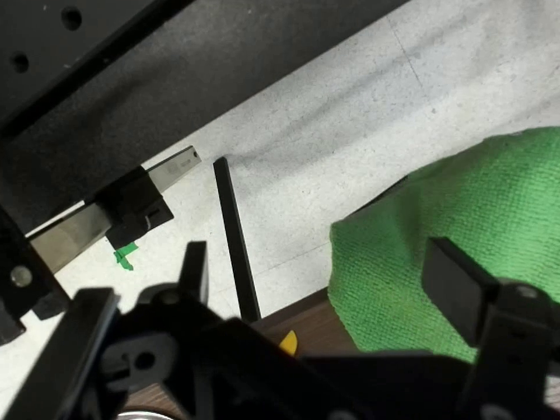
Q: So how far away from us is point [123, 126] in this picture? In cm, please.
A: ~16.1 cm
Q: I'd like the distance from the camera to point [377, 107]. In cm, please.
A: ~92.1 cm
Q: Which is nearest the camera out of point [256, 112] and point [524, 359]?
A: point [524, 359]
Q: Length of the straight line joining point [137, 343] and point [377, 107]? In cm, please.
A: ~88.4 cm
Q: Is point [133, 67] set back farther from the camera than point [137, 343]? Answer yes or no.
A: yes
